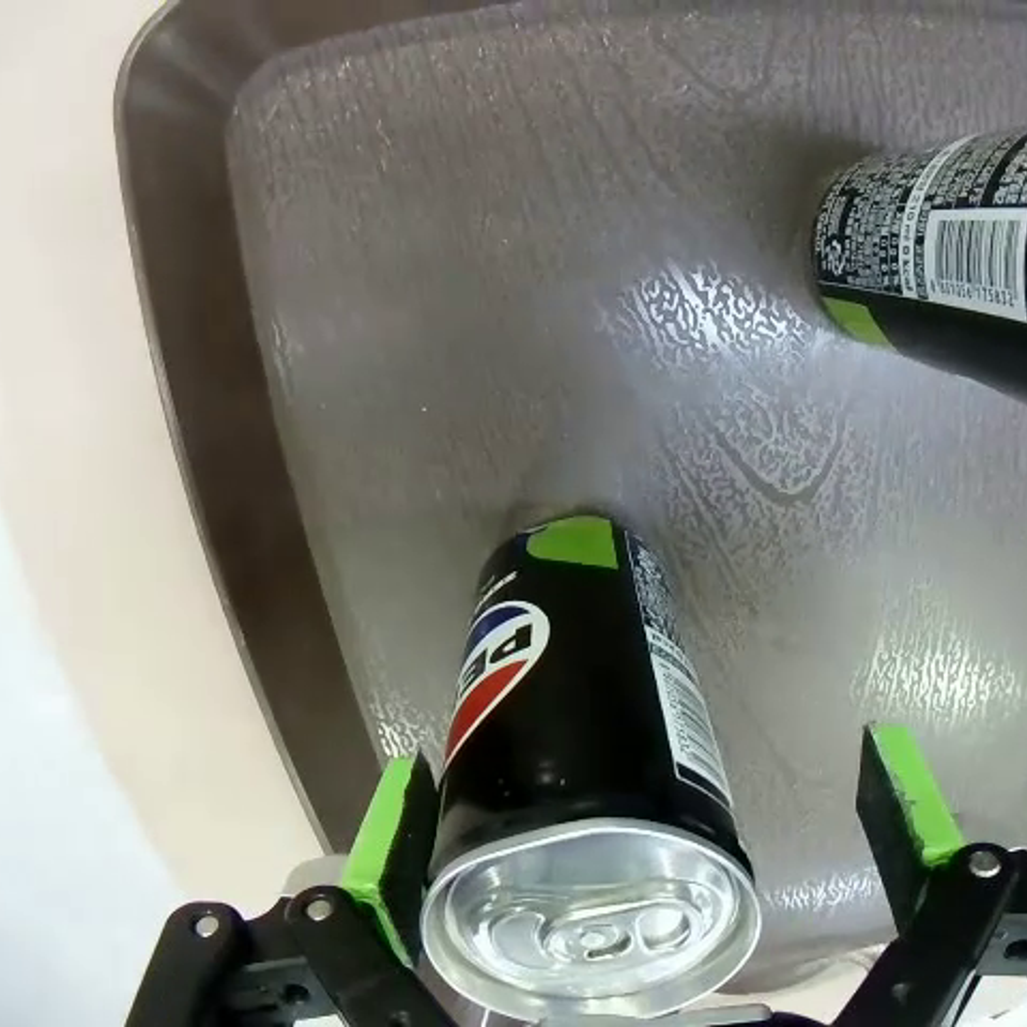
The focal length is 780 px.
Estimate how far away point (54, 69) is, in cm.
14.5
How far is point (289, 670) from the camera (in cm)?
19.7
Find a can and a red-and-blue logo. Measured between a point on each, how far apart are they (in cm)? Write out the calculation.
Can: at (589, 878), depth ~ 10.1 cm
Red-and-blue logo: at (510, 636), depth ~ 14.8 cm
Gap in the image plane ~ 3.3 cm
Depth gap = 14.8 - 10.1 = 4.7 cm
Straight-line distance = sqrt(gap in the image plane**2 + depth gap**2) = sqrt(3.3**2 + 4.7**2) = 5.7 cm
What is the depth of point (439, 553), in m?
0.21
